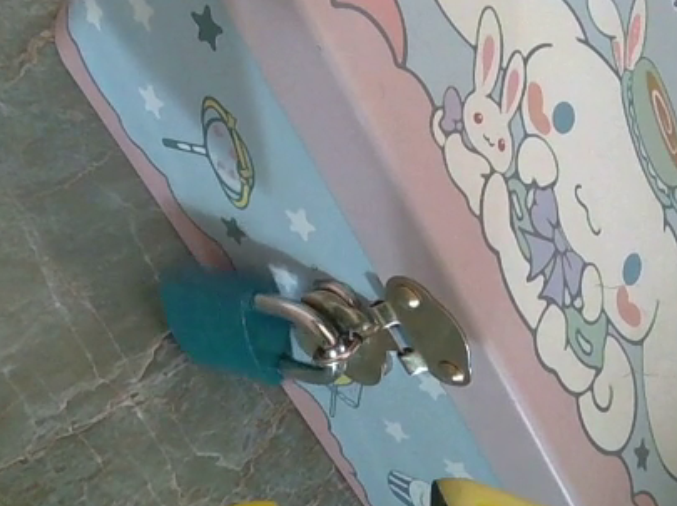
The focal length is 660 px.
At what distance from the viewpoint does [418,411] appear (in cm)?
12.6

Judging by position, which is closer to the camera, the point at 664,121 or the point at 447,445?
the point at 447,445

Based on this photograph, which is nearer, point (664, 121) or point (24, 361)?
point (24, 361)

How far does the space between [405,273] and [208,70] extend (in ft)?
0.150

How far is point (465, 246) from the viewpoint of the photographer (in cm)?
10.2

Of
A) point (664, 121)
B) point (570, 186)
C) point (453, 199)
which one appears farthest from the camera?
point (664, 121)

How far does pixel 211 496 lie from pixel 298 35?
4.18 inches

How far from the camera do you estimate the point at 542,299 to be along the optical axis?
112mm

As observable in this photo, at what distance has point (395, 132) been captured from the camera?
0.096 metres

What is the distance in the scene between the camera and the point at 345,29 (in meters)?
0.092

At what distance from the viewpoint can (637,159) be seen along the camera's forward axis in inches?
5.47

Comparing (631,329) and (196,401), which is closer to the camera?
(631,329)

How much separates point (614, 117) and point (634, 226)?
23 millimetres

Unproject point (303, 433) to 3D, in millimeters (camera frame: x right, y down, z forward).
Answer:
(-9, 46, 167)

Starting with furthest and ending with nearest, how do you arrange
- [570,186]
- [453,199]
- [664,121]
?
[664,121] → [570,186] → [453,199]

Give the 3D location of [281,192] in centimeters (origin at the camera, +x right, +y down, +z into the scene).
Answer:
(-1.0, -1.0, 11.3)

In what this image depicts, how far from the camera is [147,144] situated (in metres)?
0.137

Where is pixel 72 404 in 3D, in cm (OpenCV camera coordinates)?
(-5.4, 3.1, 13.3)

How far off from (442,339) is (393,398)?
1.11 inches

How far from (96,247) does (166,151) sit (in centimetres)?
2.7

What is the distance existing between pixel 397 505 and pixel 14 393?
0.091m

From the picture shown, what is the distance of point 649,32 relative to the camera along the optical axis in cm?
15.0

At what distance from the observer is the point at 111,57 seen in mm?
127
